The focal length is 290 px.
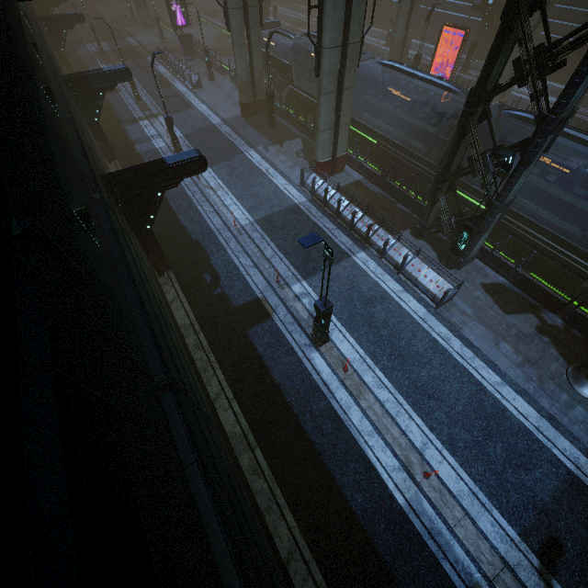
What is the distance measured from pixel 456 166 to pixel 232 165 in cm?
1360

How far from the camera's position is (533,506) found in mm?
8461

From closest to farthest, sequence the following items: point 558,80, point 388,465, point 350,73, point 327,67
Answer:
point 388,465
point 327,67
point 350,73
point 558,80

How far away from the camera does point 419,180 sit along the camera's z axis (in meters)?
17.0

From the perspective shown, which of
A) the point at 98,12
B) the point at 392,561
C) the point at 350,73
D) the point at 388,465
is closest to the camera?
the point at 392,561

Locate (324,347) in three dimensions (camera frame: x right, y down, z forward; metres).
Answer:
(1.21, 2.11, 11.56)

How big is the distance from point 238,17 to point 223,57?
22612 mm

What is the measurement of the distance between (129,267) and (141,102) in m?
28.0

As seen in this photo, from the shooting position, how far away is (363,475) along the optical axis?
29.5 ft

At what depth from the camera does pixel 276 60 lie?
23797 mm

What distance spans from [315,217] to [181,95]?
21.5 meters

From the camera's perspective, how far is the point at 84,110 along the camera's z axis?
57.8ft

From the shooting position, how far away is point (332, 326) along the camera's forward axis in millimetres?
12156

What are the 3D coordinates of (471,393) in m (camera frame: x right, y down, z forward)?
(6.31, 3.54, 10.43)

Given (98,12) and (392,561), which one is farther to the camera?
(98,12)

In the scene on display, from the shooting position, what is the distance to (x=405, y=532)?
8.15m

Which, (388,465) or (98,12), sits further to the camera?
(98,12)

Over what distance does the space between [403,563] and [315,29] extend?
181ft

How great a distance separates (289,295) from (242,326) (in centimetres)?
253

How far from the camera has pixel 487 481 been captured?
29.0 ft

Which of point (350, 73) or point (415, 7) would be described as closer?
point (350, 73)

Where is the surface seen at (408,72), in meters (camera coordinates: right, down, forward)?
(6.19, -12.00, 15.90)

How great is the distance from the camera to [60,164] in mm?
5613
